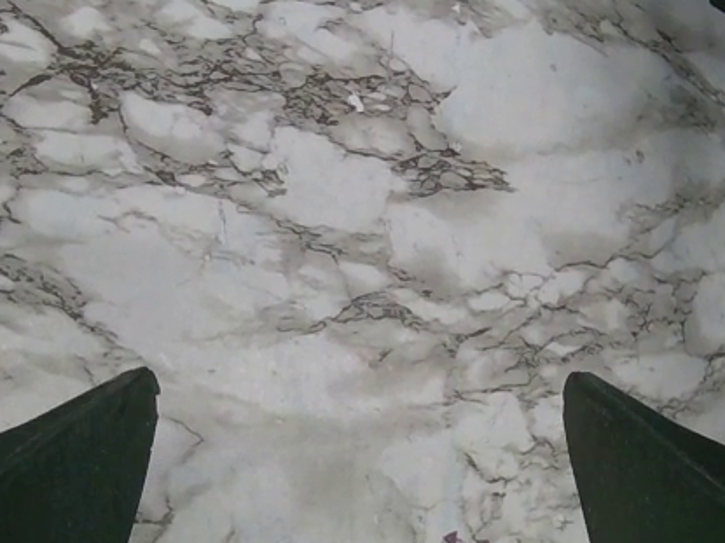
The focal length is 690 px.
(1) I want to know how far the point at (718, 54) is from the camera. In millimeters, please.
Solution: About 453 mm.
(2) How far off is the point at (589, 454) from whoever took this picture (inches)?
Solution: I'd say 5.0 in.
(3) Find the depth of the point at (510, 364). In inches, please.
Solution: 12.6 in, roughly.
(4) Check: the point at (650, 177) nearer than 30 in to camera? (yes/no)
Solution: yes
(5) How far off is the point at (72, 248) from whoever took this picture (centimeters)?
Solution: 24.1 cm from the camera.
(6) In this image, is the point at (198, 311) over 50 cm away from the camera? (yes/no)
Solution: no
